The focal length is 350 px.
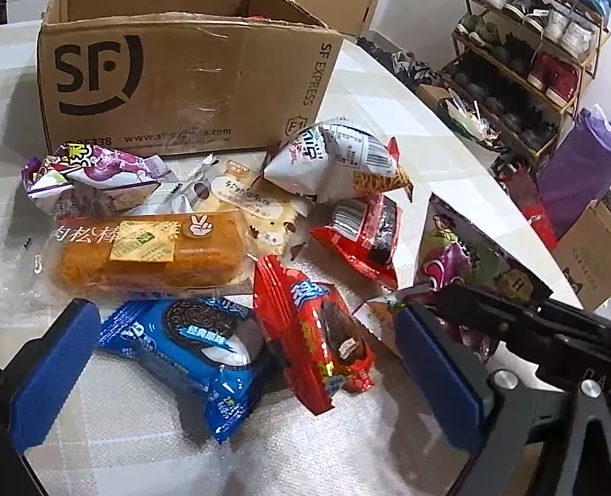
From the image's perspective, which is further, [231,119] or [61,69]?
[231,119]

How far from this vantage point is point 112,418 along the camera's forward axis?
0.414 feet

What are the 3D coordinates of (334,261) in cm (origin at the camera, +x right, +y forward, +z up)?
(1.8, 22.1, -0.8)

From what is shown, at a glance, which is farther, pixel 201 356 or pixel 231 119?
pixel 231 119

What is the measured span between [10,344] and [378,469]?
0.189m

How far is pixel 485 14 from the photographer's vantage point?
1.618 m

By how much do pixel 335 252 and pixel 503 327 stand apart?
10.9 centimetres

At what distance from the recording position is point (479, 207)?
0.337 meters

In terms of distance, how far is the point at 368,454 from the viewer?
153 mm

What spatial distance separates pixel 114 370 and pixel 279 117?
0.641 feet

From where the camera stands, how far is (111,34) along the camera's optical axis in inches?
5.49

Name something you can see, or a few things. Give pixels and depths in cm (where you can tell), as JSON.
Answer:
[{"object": "red chocolate-pie packet", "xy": [315, 329], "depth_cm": 13.4}, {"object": "purple-white packet", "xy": [96, 177], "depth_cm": 14.6}, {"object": "open SF cardboard box", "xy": [177, 76], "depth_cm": 18.0}, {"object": "shoe rack", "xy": [539, 36]}, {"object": "orange pork-floss bread", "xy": [142, 254], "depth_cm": 14.0}, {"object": "white-and-red noodle snack bag", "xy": [338, 162], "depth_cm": 19.9}]

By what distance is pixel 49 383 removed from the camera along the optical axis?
66mm

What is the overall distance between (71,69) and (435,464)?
29.2cm

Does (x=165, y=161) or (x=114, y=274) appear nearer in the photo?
(x=114, y=274)

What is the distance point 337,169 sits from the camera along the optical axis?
0.201 meters

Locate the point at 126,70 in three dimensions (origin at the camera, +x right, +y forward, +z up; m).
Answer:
(-0.098, 0.161, 0.098)

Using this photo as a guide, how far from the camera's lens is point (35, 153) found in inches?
7.68
